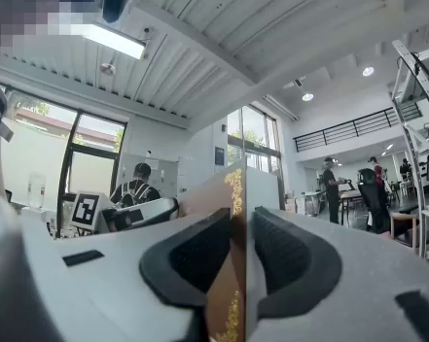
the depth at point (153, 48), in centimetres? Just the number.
136.6

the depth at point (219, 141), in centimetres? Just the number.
391.6

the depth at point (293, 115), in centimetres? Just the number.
655.2

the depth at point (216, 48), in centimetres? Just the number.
128.0

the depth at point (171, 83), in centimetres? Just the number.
203.5

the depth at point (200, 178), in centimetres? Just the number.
344.0

